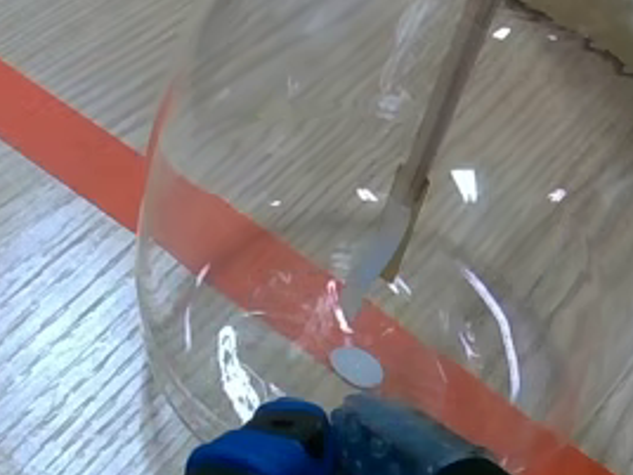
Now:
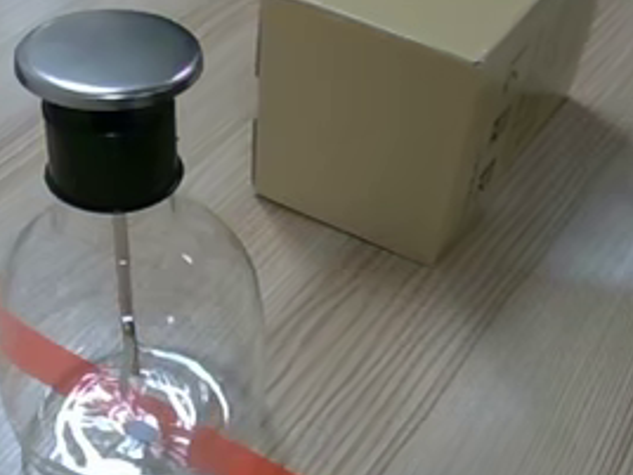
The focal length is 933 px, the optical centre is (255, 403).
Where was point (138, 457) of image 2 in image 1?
hidden
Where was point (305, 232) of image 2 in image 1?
[592, 57]
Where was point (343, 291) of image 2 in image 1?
out of view
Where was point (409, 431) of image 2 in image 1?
out of view
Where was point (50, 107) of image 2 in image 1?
out of view
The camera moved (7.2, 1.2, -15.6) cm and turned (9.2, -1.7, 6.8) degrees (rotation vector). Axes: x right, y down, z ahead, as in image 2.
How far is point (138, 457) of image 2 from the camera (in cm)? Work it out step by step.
Match in image 1: hidden, so can't triangulate
Depth by eye ≈ 31.8 cm
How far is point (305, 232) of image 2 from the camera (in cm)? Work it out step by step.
Match in image 1: (592, 57)
Lens distortion: small
With the camera's turn undone = (592, 57) rotated by (-9.2, 1.7, -6.8) degrees = (573, 179)
Disparity in x = 573 - 305 = 268 px
Pixels from centre = 573 - 255 = 318 px
Depth = (focal length * move right - pixels from centre * move ahead) / disparity = (933 * 7.2 - 318 * (-15.6)) / 268 = (6717.6 - (-4960.8)) / 268 = 11678.4 / 268 = 43.6 cm
